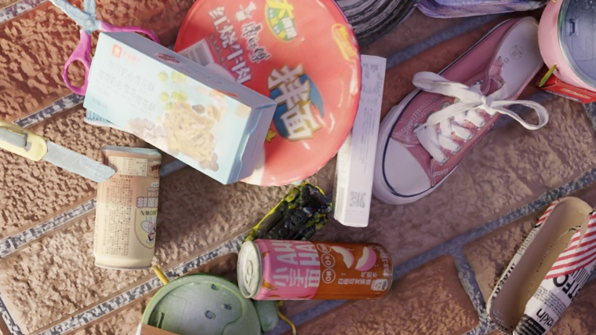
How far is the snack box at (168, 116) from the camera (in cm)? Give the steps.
Edges: (91, 65), (262, 148)
Physical span across the line of sight ≈ 17.3 cm
Span in pixels = √((262 − 91)² + (148 − 65)²) = 190 px
Focal length ≈ 720 px
Distance = focal length × physical span / span in pixels = 720 × 17.3 / 190 = 65.6 cm
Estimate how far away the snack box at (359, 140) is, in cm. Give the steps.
Edges: (368, 54), (348, 226)
Physical span across the line of sight ≈ 16.8 cm
Span in pixels = √((368 − 348)² + (226 − 54)²) = 173 px
Distance = focal length × physical span / span in pixels = 720 × 16.8 / 173 = 69.9 cm
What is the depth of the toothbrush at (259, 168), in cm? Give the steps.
Edges: (85, 112), (303, 179)
Physical span across the line of sight ≈ 22.6 cm
Span in pixels = √((303 − 85)² + (179 − 112)²) = 228 px
Distance = focal length × physical span / span in pixels = 720 × 22.6 / 228 = 71.4 cm
